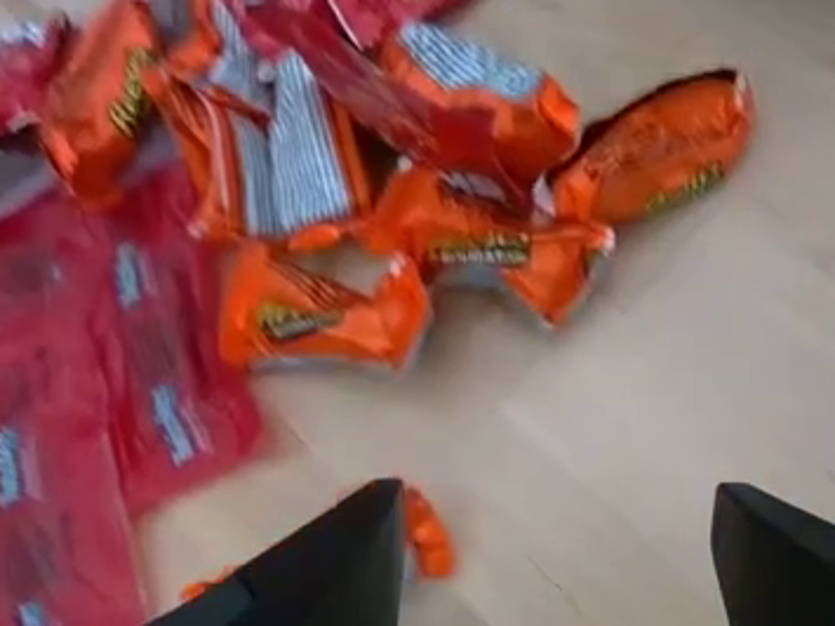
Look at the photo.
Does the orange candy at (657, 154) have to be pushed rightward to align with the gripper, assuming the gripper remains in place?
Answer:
No.
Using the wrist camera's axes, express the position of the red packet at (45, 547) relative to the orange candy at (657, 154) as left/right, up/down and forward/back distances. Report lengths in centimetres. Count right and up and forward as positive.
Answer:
(-18.6, -11.7, 1.8)
